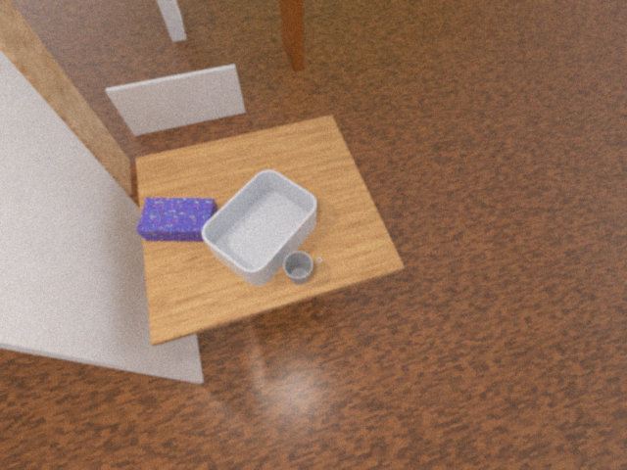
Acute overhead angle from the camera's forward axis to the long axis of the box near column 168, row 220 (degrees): 89°
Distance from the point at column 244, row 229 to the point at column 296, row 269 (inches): 8.8 inches
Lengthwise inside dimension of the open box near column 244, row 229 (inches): 11.8 inches
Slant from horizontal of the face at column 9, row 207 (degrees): 90°
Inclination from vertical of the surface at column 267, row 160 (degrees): 90°
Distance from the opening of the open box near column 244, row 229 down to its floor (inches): 4.4 inches
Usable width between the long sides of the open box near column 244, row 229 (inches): 8.4 inches
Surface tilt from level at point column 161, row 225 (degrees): 0°
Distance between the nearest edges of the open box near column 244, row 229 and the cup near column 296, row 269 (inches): 0.8 inches
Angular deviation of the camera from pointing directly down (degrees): 27°
